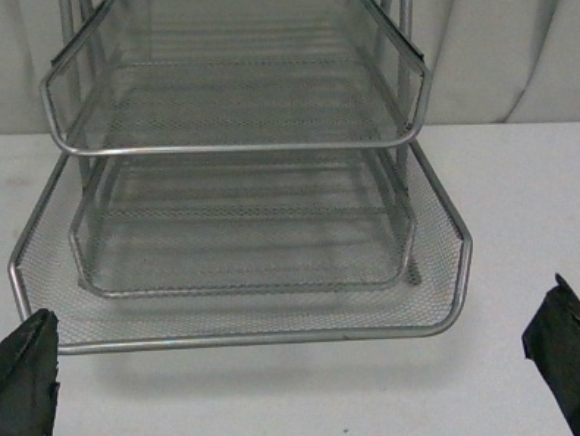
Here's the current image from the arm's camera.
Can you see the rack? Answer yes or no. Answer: yes
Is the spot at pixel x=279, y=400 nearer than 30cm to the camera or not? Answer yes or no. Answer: no
